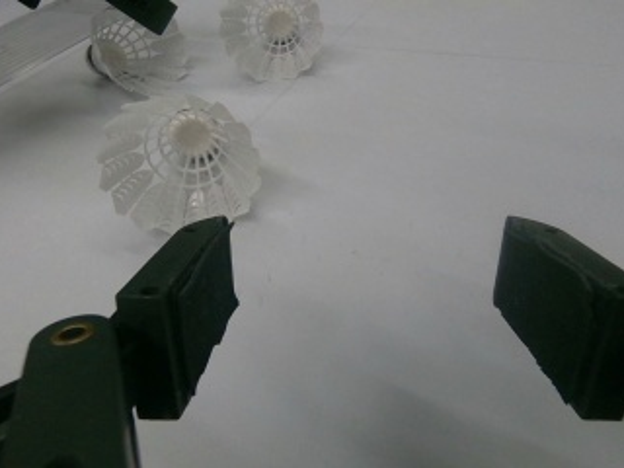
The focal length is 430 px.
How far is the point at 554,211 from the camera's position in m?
0.166

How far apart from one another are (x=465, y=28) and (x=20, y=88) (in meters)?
0.344

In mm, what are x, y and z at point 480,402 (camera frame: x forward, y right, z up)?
(121, 49, -49)

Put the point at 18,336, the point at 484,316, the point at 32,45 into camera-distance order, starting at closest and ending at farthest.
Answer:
the point at 484,316
the point at 18,336
the point at 32,45

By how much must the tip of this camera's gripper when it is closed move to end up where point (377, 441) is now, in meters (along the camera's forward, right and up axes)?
(0.008, 0.005, -0.053)

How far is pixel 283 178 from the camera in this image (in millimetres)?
210

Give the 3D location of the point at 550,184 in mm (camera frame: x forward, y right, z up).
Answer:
(177, 103, 21)

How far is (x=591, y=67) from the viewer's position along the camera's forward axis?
23.6cm

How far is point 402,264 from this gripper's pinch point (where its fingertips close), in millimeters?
54

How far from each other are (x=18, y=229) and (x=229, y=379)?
151 millimetres

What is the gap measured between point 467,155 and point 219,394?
150mm

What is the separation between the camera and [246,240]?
184mm

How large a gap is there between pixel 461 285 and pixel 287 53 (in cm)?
20.2

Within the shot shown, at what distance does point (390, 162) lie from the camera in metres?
0.204

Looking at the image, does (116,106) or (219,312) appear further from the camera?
(116,106)

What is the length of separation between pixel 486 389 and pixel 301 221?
0.099 metres

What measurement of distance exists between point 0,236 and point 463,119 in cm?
24.1

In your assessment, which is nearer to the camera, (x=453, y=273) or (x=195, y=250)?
(x=195, y=250)

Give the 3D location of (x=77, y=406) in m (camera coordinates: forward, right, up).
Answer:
(0.052, -0.028, -0.021)

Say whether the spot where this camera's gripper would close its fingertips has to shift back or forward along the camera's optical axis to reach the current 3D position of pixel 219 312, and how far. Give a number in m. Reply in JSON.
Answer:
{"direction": "back", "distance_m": 0.024}

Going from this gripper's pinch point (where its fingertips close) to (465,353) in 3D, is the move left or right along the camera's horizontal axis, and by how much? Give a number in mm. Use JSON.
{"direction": "right", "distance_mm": 35}

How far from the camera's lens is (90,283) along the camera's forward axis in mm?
183

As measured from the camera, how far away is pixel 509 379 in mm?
124

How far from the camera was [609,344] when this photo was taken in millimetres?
66

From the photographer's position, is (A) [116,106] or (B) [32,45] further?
(B) [32,45]

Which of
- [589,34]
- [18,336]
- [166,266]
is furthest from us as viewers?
[589,34]

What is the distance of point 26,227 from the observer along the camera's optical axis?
21.8cm
